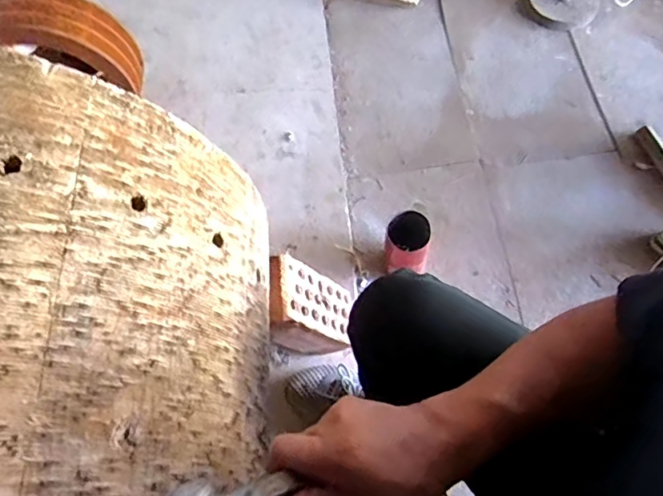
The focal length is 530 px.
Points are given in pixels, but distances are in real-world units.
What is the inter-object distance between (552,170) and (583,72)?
300 mm

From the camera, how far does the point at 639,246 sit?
1043 mm

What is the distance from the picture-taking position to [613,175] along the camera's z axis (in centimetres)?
112.1

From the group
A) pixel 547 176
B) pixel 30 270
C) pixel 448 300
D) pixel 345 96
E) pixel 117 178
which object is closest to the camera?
pixel 30 270

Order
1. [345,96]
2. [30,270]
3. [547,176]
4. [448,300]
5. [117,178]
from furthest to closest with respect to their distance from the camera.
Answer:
1. [345,96]
2. [547,176]
3. [448,300]
4. [117,178]
5. [30,270]

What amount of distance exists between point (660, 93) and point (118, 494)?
1.33 m

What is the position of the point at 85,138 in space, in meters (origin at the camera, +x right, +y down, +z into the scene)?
(-0.199, -0.089, 0.428)

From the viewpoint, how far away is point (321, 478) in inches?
13.35

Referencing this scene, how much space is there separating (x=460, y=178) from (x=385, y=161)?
0.17 metres

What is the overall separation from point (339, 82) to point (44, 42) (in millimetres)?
718

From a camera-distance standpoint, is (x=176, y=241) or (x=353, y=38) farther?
(x=353, y=38)

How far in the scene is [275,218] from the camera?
1.10 meters

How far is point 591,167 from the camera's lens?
1.13 meters

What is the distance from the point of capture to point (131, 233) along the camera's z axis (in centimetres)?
42.4

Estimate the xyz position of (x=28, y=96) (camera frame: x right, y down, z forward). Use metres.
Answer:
(-0.238, -0.119, 0.415)

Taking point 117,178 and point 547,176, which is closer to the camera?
point 117,178

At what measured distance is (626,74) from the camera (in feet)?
4.04

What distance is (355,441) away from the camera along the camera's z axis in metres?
0.35

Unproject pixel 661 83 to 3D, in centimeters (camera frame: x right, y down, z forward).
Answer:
(75.7, -37.7, 121.1)

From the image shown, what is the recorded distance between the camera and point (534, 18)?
1.31 metres

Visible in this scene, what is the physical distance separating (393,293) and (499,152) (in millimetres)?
754

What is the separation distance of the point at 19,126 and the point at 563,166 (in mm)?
1037

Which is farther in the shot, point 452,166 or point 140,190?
point 452,166
